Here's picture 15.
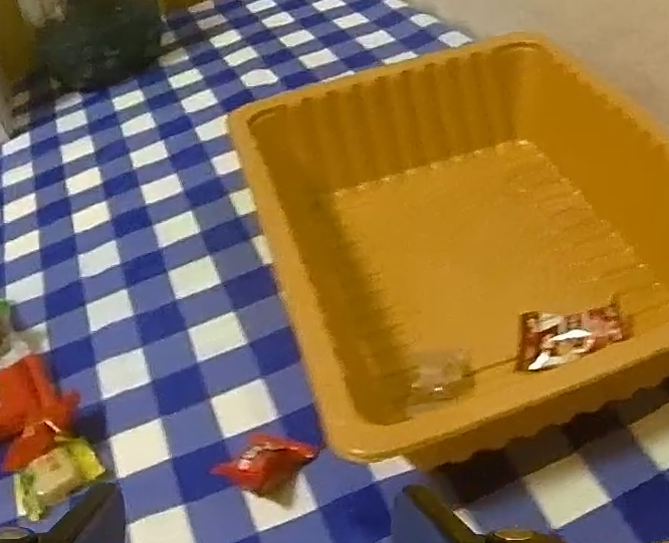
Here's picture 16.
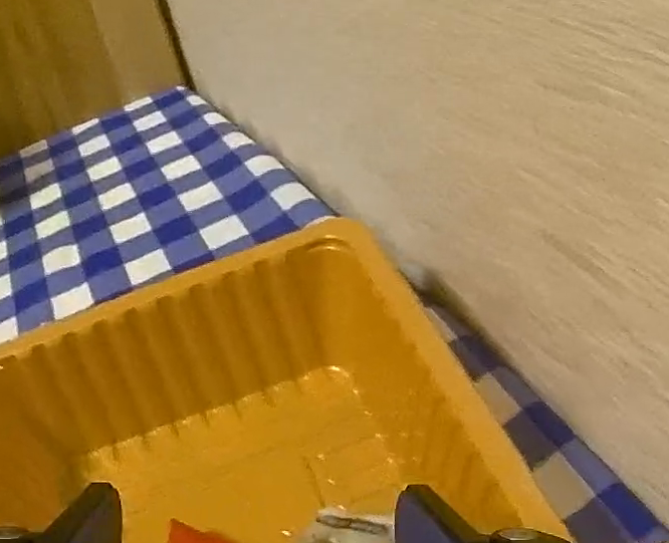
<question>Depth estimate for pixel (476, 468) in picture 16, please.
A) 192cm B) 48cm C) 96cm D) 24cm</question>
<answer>D) 24cm</answer>
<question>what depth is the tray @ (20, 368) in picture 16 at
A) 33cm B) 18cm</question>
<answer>A) 33cm</answer>
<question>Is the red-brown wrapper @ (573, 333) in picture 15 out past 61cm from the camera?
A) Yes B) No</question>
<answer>B) No</answer>
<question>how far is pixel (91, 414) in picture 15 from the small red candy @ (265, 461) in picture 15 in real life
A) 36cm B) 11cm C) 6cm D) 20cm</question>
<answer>B) 11cm</answer>
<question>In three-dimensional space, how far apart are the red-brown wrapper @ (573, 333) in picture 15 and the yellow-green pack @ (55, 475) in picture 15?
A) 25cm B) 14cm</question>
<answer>A) 25cm</answer>
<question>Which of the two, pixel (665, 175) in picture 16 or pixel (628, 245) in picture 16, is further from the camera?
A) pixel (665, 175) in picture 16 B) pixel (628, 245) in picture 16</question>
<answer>B) pixel (628, 245) in picture 16</answer>
